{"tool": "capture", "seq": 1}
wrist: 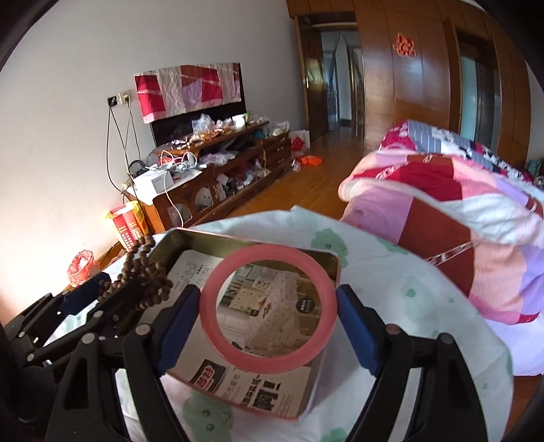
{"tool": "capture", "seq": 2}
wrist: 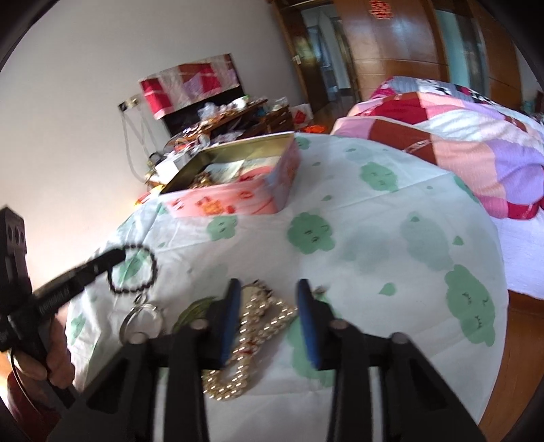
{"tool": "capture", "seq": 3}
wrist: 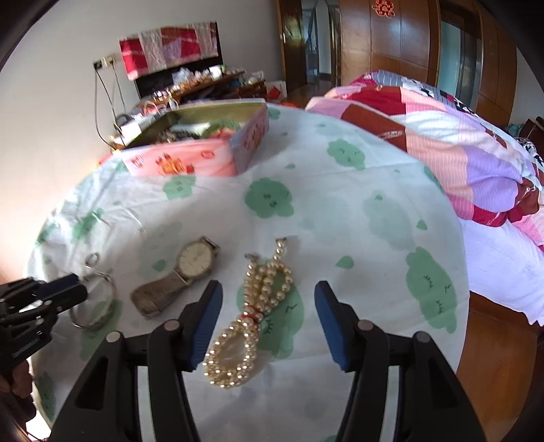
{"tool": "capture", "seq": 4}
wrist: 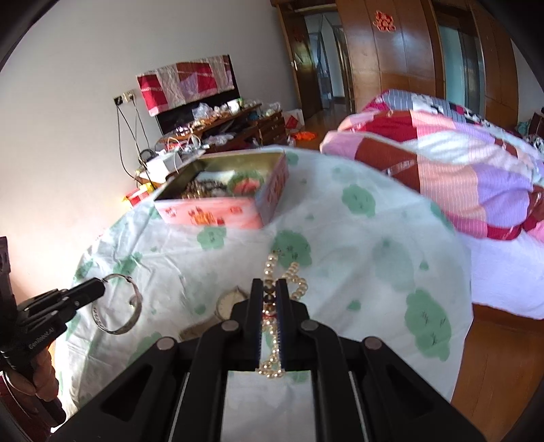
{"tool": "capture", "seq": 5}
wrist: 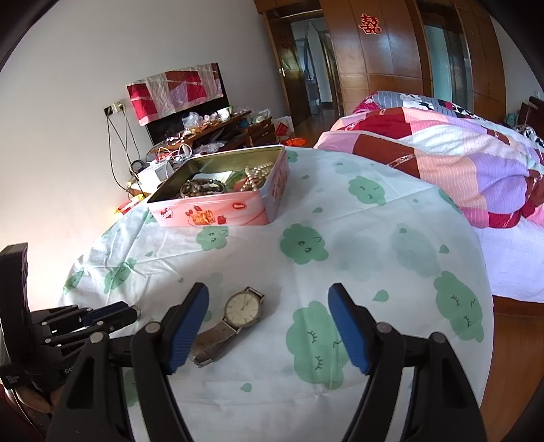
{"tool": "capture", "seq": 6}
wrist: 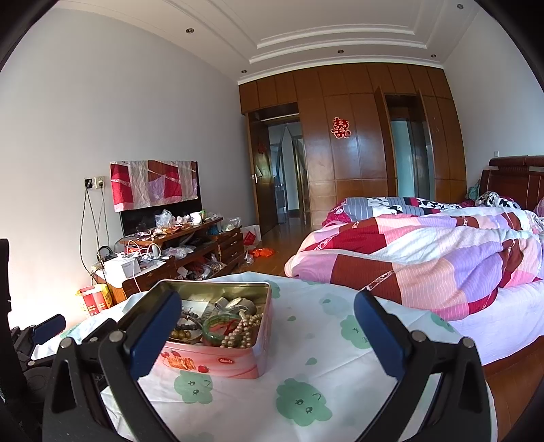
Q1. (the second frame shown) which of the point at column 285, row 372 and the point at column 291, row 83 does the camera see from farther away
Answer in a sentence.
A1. I'd go with the point at column 291, row 83.

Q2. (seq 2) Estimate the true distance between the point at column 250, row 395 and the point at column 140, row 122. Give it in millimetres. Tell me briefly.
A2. Around 1720 mm, point to point.

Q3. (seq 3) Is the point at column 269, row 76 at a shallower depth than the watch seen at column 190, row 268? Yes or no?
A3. no

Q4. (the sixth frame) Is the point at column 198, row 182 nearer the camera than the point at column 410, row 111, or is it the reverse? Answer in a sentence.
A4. That would be the point at column 198, row 182.

